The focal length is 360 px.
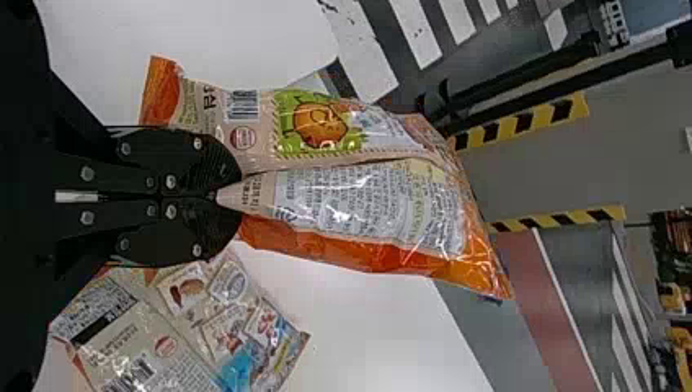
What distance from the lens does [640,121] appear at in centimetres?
165.8

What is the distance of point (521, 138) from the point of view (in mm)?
2002

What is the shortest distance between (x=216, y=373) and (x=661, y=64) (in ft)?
7.05

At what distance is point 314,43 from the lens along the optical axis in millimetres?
474

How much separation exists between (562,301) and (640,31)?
11.65m

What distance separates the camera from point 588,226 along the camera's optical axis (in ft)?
16.16

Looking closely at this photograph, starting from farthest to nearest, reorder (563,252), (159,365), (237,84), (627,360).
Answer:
(627,360) → (563,252) → (237,84) → (159,365)

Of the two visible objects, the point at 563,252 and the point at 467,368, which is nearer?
the point at 467,368

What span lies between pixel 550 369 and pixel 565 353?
1.572 feet

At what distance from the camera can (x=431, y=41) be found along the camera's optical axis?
2.44 meters

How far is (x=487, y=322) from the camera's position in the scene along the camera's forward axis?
2.24 m

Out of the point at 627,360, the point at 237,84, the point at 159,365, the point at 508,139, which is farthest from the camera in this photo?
the point at 627,360

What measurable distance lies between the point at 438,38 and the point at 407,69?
60.2 centimetres

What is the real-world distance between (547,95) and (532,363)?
2320mm

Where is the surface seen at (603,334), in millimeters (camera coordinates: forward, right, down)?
(4392, 3144, 1746)

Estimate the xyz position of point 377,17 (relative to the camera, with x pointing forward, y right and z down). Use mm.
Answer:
(2009, 149, -1009)

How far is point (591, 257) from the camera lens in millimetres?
4731

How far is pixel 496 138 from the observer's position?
2.04 meters

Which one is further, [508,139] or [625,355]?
[625,355]

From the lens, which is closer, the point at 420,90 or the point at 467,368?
the point at 467,368

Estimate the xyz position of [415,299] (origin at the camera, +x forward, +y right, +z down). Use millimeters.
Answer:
(567, 102, 169)

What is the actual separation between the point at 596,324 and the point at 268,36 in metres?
5.23

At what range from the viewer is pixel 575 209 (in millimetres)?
2001
